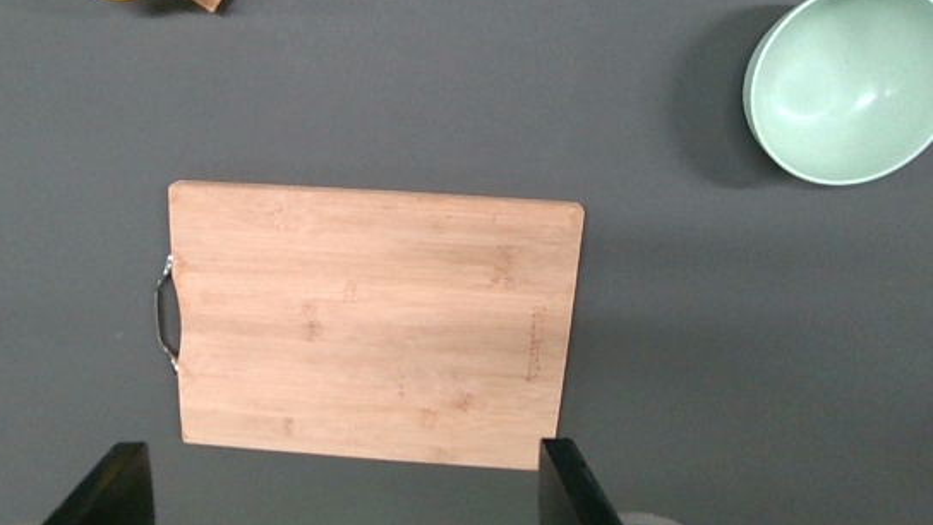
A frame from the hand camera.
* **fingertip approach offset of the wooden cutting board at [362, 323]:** 0.385 metres
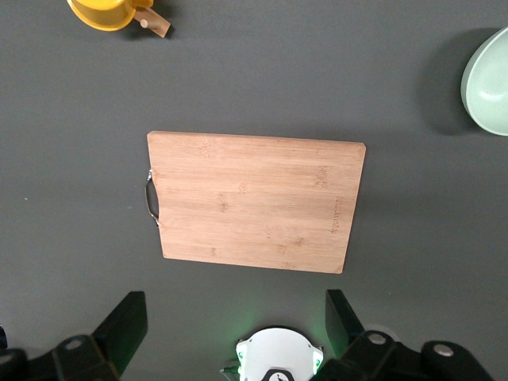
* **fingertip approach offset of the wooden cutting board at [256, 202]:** 0.340 metres
